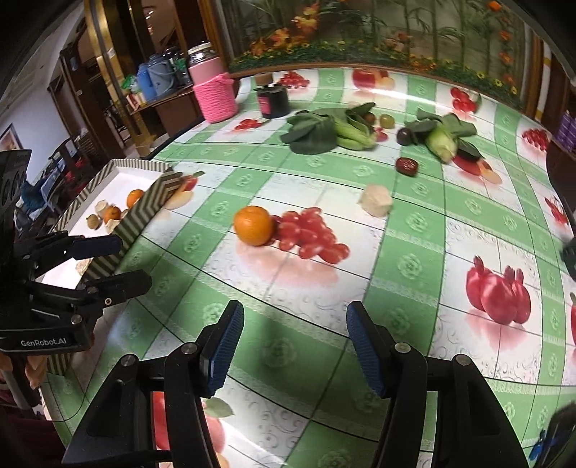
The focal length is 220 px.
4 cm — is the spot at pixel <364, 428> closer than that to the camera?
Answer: no
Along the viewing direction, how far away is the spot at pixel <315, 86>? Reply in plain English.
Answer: Approximately 39.7 cm.
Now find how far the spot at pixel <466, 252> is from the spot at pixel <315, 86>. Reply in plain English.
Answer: Around 45.0 cm, point to point.
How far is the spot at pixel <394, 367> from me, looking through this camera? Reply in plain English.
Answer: I'd estimate 6.7 cm.
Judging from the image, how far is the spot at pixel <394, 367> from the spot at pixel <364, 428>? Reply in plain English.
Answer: roughly 7.5 cm
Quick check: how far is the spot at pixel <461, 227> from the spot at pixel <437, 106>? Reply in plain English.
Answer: ~30.8 cm
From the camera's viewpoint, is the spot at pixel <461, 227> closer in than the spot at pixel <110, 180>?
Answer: yes
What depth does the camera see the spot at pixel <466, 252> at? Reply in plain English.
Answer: It's 15.4 cm away.
